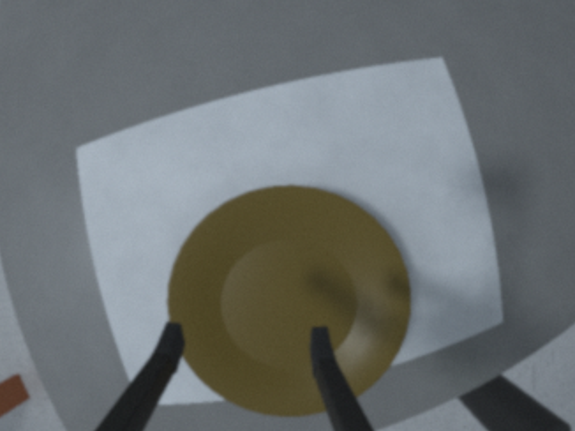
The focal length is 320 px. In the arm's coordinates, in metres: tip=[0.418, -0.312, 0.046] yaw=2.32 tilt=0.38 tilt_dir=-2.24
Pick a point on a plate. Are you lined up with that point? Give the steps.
Plate: at (283, 290)
Where the gripper would land: (266, 285)
Offset right in the picture ≈ 0.014 m
Offset up in the picture ≈ -0.004 m
Picture right, in the arm's axes = (cos(yaw), sin(yaw)) = (cos(2.32), sin(2.32)) = (-0.681, 0.732)
Picture up, in the arm's axes = (-sin(yaw), cos(yaw)) = (-0.732, -0.681)
Move = offset right × picture right + offset up × picture up = 0.014 × (-0.681, 0.732) + (-0.004) × (-0.732, -0.681) = (-0.007, 0.013) m
Target = tip + move = (0.418, -0.312) + (-0.007, 0.013) = (0.411, -0.299) m
Distance to move = √((-0.007)² + 0.013²) = 0.015 m
Lined up (within 0.02 m)? 0.015 < 0.02, so yes
